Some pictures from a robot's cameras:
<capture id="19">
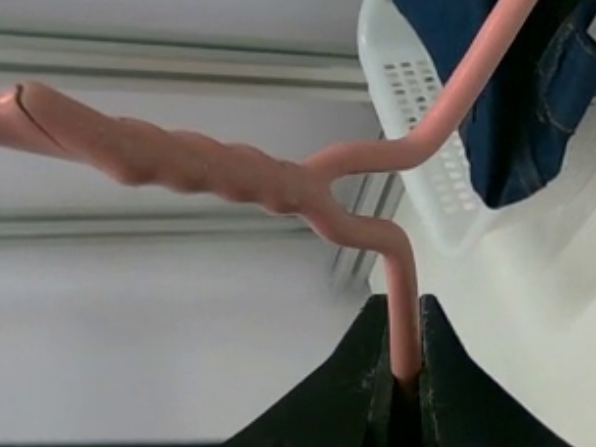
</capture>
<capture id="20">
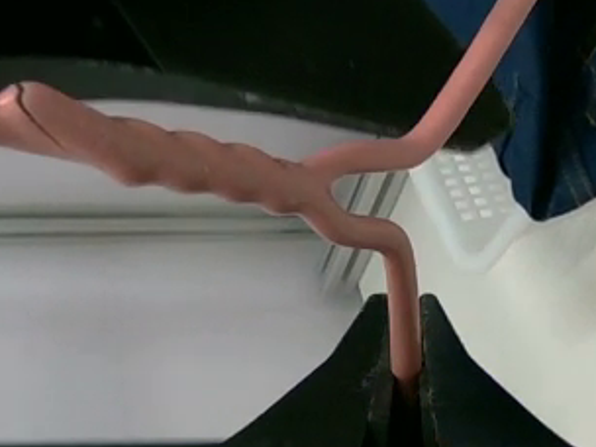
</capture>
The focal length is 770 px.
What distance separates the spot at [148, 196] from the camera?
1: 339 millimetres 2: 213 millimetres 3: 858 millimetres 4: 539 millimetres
3: 858 millimetres
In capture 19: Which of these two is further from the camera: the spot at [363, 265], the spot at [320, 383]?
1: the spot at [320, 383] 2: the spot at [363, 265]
2: the spot at [363, 265]
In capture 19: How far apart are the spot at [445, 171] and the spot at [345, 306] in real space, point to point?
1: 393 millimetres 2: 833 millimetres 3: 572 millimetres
1: 393 millimetres
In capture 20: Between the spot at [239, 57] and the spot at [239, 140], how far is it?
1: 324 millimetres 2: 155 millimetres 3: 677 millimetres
3: 677 millimetres
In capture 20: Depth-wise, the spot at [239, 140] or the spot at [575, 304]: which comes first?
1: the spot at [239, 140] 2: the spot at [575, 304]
2: the spot at [575, 304]
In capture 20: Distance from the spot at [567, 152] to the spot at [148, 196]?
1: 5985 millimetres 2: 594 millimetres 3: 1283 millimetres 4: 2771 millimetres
2: 594 millimetres
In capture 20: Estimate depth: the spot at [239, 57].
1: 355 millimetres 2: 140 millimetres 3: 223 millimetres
2: 140 millimetres
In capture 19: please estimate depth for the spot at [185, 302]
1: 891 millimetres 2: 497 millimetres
1: 891 millimetres
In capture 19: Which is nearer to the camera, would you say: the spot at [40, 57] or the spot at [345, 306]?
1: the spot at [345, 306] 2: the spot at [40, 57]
2: the spot at [40, 57]
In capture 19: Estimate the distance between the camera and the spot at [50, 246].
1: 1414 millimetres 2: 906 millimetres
2: 906 millimetres
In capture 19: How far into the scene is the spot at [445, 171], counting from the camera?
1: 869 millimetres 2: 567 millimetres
2: 567 millimetres
